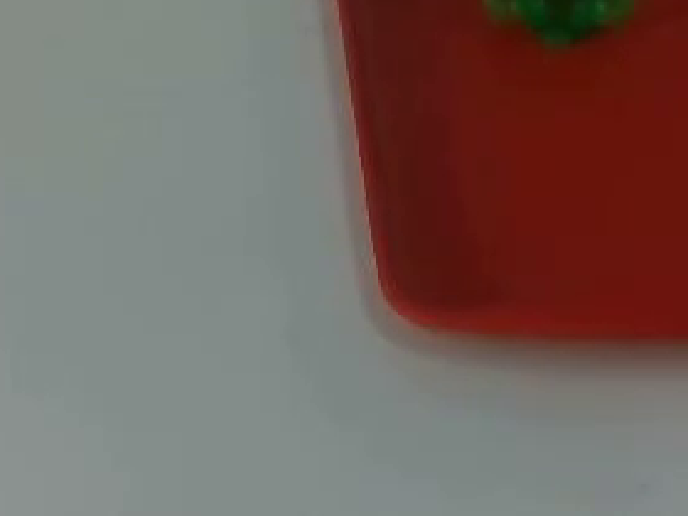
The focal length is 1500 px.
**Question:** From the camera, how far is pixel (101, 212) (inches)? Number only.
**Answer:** 21

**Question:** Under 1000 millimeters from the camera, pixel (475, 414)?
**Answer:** yep

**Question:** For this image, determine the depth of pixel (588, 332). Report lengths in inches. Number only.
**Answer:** 19

